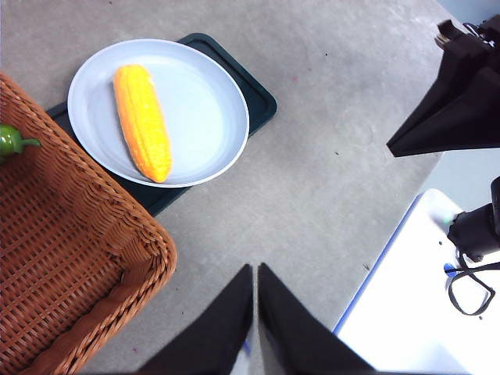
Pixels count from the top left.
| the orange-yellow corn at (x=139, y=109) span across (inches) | 1.8 |
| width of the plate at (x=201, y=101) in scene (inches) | 8.1 |
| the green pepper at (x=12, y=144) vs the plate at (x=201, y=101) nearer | green pepper |
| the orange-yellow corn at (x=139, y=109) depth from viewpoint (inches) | 15.3 |
